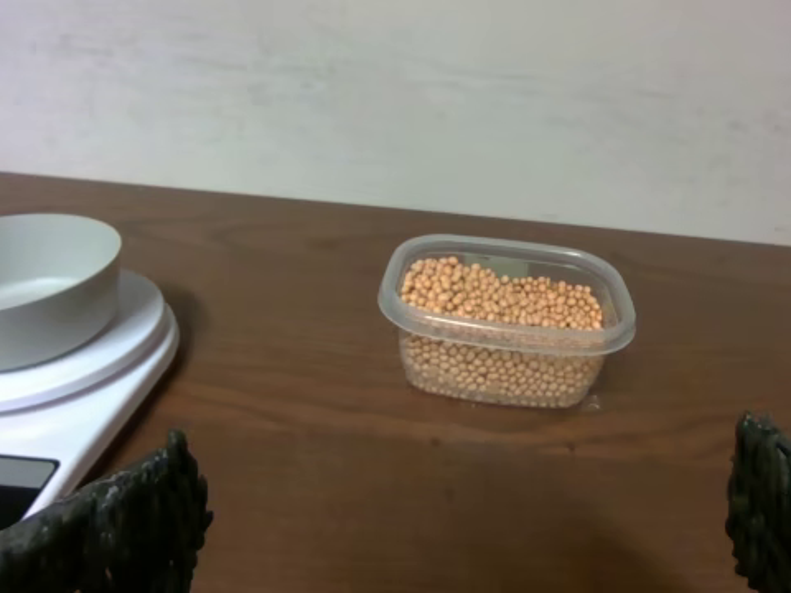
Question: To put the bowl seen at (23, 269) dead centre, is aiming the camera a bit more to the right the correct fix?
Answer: no

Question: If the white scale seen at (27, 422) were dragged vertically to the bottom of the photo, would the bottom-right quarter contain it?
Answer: no

